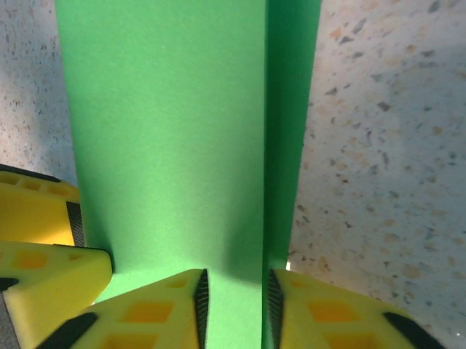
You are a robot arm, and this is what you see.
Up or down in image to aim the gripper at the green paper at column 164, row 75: Up
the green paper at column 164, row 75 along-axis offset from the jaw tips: 1.0 inches
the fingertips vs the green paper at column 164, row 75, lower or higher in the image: Lower
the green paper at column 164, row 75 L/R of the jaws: Left
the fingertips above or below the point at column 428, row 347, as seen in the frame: Above
